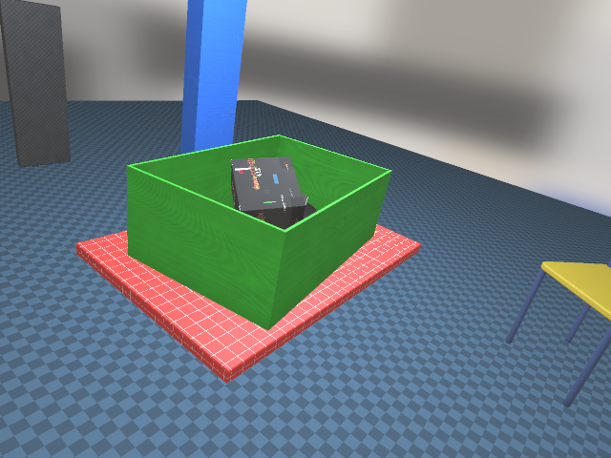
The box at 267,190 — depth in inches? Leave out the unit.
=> 31.7
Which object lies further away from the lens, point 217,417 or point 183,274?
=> point 217,417
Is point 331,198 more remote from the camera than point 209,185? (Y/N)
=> Y
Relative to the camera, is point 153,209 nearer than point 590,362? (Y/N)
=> Y
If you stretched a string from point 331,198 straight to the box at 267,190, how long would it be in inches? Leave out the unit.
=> 21.7
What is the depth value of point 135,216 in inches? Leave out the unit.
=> 35.6
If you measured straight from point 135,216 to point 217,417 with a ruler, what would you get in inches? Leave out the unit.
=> 32.1
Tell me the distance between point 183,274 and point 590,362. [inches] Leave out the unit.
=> 64.2
